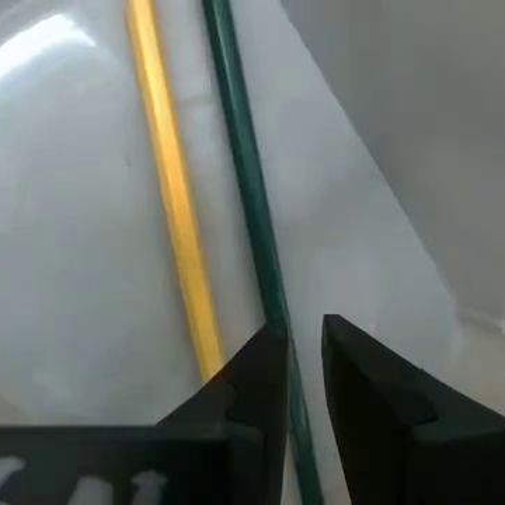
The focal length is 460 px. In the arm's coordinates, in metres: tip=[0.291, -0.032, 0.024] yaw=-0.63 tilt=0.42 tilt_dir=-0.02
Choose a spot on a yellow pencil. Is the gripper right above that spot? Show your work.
Yellow pencil: pixel (190, 285)
Spot straight below the gripper: (264, 311)
Error right in the picture ≈ -0.022 m
Error up in the picture ≈ 0.010 m
Picture right, in the arm's axes = (cos(yaw), sin(yaw)) = (cos(-0.63), sin(-0.63)) = (0.808, -0.589)
Picture up, in the arm's axes = (-sin(yaw), cos(yaw)) = (0.589, 0.808)
Move = error right * picture right + error up * picture up = -0.022 * (0.808, -0.589) + 0.010 * (0.589, 0.808) = (-0.012, 0.021) m
Goal = tip + move = (0.291, -0.032) + (-0.012, 0.021) = (0.279, -0.011) m
Length of the move = sqrt((-0.012)^2 + 0.021^2) = 0.024 m
Lined up (within 0.02 m)? 0.024 >= 0.02, so no
